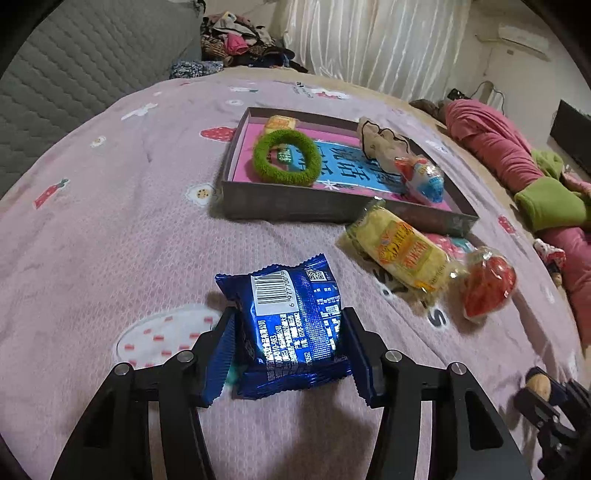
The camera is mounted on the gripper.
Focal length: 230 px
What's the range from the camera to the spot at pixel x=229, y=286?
Approx. 11.7 centimeters
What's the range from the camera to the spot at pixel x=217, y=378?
Approx. 7.5 centimeters
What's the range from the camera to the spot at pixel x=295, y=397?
Approx. 10.1 centimeters
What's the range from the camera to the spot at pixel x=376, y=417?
Approx. 9.5 centimeters
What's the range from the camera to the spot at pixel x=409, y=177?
Approx. 23.8 centimeters
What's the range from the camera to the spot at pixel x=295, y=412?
Approx. 9.5 centimeters
